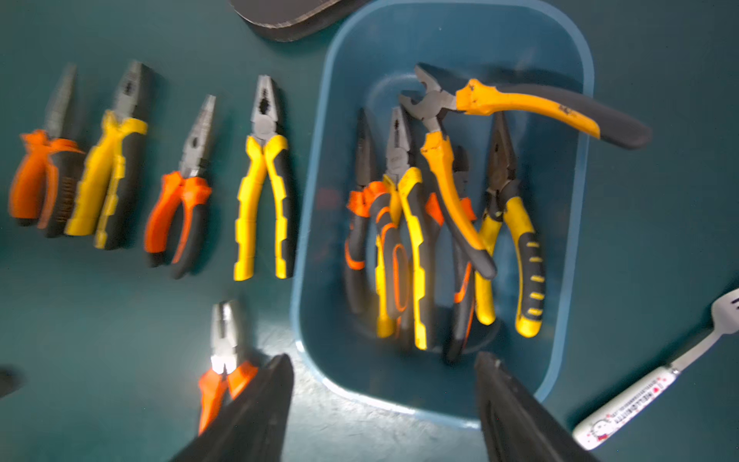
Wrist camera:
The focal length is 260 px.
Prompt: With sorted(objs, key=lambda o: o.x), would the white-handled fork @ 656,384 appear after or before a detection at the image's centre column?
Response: After.

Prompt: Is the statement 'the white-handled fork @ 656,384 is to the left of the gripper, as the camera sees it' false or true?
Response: False.

